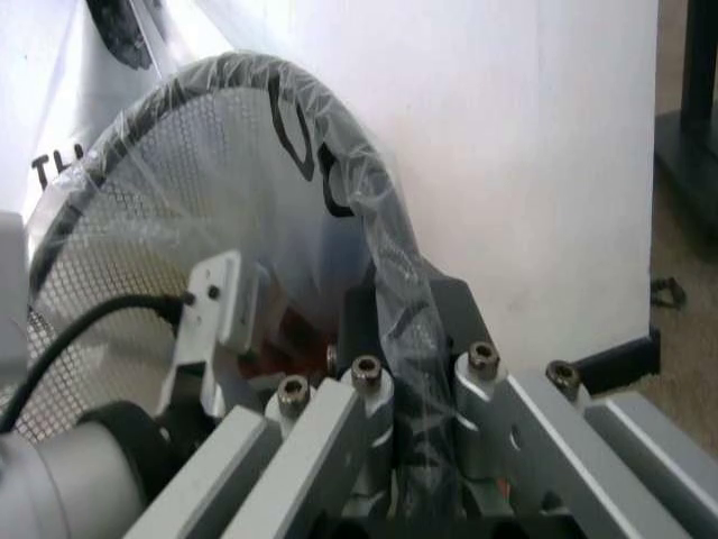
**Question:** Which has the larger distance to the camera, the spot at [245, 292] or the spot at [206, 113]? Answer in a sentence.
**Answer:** Of the two, the spot at [245, 292] and the spot at [206, 113], the farther is the spot at [245, 292].

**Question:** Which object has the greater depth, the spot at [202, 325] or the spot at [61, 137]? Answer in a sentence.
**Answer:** As for the spot at [202, 325] and the spot at [61, 137], the farther away is the spot at [61, 137].

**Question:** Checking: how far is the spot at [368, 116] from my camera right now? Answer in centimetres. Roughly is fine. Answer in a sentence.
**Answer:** From the viewpoint of this photo, the spot at [368, 116] is 40 centimeters away.

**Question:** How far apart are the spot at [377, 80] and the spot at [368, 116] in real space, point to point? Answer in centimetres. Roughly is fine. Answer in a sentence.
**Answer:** The segment joining the spot at [377, 80] and the spot at [368, 116] has a length of 3 centimeters.

